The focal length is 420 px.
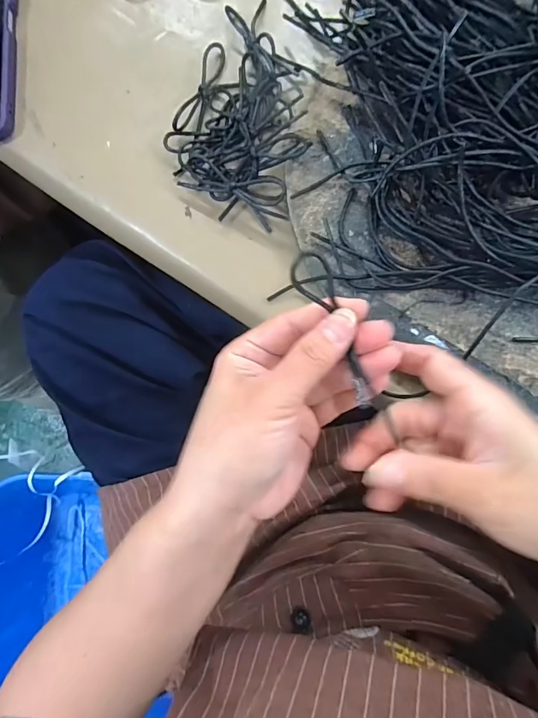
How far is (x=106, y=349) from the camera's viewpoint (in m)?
0.340

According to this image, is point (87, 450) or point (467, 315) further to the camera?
point (87, 450)

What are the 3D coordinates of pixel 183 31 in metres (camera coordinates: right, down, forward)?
(-0.065, -0.251, 0.308)

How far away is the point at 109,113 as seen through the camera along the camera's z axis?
30.7 centimetres

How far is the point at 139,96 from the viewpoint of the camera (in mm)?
307

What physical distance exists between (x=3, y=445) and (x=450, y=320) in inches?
43.50

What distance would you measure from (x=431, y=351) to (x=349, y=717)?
18.0cm

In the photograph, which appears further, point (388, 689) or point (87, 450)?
point (87, 450)

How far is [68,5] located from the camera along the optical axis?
309 millimetres

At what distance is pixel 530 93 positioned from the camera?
242mm

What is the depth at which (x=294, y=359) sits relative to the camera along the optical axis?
19.5 centimetres

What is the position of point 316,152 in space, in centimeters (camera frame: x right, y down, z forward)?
(3.3, -14.3, 28.1)

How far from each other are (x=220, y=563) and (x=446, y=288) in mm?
213

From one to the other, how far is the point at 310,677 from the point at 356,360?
0.540 feet

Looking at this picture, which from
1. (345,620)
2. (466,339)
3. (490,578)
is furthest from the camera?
(490,578)

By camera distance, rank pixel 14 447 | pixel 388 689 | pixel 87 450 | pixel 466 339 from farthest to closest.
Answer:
pixel 14 447 → pixel 87 450 → pixel 466 339 → pixel 388 689

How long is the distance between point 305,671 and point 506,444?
0.511 ft

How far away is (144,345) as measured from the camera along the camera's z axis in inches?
13.76

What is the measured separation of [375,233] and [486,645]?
30.0 cm

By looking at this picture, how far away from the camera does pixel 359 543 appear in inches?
13.79

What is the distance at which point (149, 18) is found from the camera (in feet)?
1.007

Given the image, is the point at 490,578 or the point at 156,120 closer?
the point at 156,120

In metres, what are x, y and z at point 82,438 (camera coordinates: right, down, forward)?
(-0.171, 0.072, 0.383)
